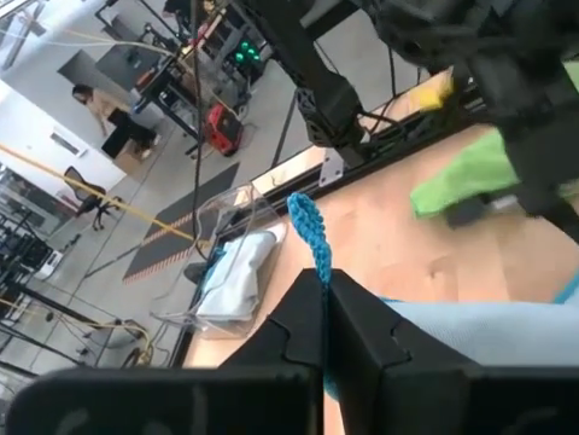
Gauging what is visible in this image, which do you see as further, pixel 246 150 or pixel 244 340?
pixel 246 150

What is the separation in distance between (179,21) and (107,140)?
2174mm

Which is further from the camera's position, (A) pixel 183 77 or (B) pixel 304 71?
(A) pixel 183 77

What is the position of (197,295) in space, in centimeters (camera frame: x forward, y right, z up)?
(69.4, -16.5, -13.9)

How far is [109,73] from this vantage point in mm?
4122

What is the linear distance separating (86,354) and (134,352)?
0.56 meters

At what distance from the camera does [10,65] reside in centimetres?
476.4

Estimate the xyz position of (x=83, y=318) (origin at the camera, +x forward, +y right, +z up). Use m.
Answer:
(3.007, -1.604, -0.786)

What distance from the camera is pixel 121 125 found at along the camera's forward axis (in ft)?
17.47

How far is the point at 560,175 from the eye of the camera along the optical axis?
0.28 meters

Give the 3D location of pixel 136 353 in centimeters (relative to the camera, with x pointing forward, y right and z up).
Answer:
(264.6, -104.6, -93.0)

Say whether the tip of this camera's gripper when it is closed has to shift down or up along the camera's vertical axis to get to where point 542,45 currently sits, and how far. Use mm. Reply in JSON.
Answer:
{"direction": "up", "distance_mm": 128}

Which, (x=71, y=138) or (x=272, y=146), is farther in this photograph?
(x=71, y=138)

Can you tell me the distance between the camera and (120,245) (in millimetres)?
4419

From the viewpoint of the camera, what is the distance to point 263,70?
488.2cm

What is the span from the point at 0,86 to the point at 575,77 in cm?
615.1

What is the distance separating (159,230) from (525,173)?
3854 mm

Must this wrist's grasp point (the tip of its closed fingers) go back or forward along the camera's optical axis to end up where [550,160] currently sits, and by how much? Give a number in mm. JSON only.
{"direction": "forward", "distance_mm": 170}

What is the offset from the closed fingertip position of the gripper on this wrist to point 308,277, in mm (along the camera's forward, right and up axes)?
(-11, -5, 5)

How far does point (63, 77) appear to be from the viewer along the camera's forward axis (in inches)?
196.15

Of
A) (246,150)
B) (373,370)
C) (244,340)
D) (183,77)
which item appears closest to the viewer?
(373,370)

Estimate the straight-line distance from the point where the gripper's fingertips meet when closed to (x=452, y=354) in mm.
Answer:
51

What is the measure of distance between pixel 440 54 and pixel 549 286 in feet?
0.74

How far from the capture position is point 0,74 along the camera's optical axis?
474.1 cm

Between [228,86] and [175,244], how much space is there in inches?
82.96

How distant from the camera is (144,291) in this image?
10.612 feet

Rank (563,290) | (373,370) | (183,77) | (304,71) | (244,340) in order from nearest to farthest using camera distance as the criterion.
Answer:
(373,370), (563,290), (304,71), (244,340), (183,77)
